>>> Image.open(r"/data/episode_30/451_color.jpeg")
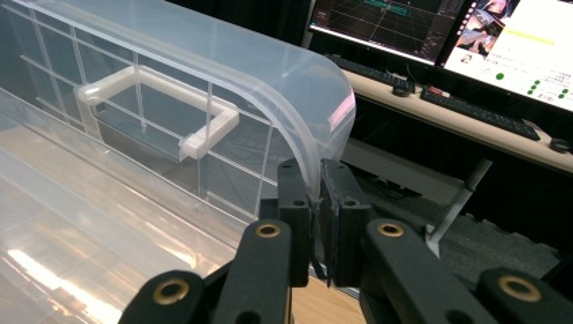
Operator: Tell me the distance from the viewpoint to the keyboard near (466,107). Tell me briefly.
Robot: About 119 centimetres from the camera.
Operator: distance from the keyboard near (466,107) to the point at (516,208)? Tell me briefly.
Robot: ~106 centimetres
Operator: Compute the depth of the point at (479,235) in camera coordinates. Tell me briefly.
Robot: 179 centimetres.
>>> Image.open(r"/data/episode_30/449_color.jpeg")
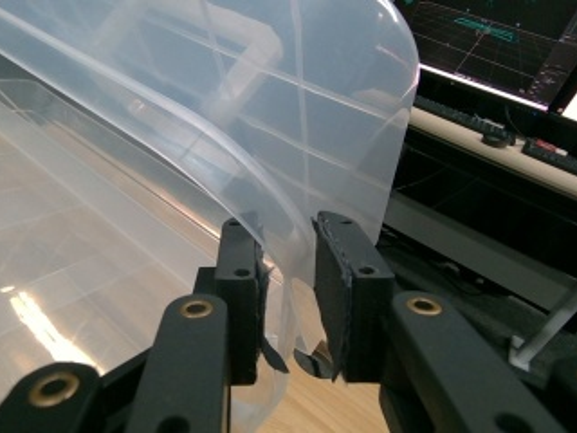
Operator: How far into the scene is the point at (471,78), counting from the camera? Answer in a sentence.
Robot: I'd estimate 142 centimetres.
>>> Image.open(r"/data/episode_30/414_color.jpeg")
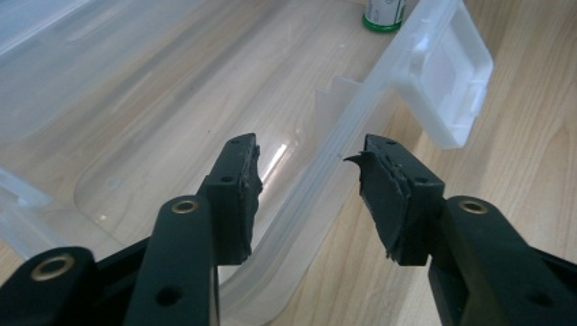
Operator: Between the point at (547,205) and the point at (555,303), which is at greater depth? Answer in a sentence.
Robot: The more distant is the point at (547,205).
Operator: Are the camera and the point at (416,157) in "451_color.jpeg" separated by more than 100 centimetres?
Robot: yes
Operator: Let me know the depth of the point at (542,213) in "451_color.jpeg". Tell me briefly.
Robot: Roughly 177 centimetres.
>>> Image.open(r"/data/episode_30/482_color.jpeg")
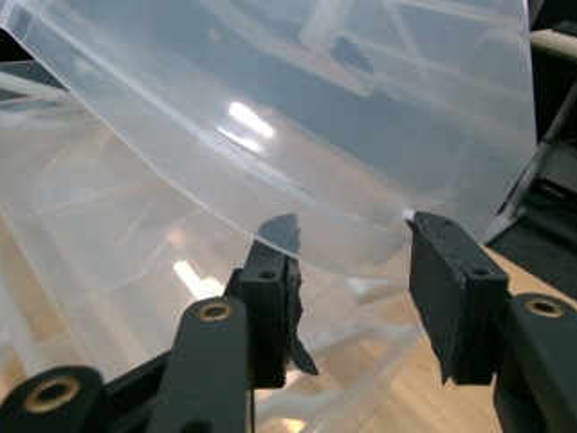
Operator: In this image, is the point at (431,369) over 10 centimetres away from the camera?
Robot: yes
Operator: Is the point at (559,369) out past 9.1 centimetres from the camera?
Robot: no
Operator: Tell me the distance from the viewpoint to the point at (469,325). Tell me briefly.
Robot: Somewhere near 7 centimetres.
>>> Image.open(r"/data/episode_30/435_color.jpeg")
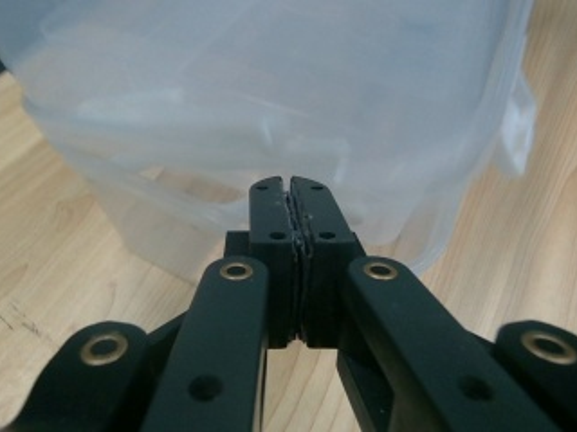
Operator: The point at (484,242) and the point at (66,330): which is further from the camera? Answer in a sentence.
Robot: I think the point at (484,242).
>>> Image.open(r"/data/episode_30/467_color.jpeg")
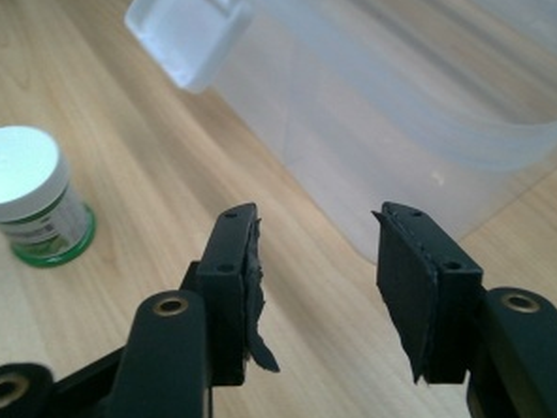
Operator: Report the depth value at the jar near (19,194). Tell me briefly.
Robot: Looks like 15 centimetres.
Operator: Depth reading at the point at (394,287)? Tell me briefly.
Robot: Close to 9 centimetres.
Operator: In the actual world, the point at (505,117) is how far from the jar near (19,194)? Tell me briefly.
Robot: approx 29 centimetres
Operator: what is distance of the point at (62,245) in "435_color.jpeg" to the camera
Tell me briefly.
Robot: Estimated at 25 centimetres.
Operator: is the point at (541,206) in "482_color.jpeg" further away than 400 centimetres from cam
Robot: no
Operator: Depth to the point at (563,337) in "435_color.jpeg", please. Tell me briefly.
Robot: Somewhere near 6 centimetres.
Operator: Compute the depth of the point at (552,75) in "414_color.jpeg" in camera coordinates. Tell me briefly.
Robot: Maybe 23 centimetres.
